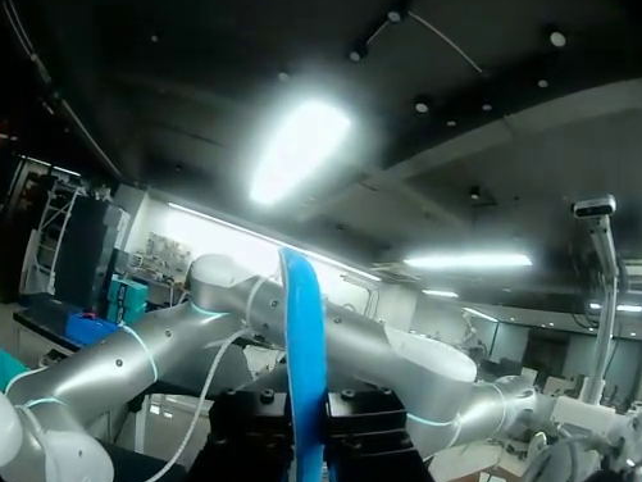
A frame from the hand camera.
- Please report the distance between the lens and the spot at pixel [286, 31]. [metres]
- About 1.20m.
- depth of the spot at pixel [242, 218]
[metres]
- About 3.92m.
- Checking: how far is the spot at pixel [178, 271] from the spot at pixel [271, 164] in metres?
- About 2.50m.
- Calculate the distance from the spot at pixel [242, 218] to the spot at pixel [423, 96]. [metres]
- About 3.13m.
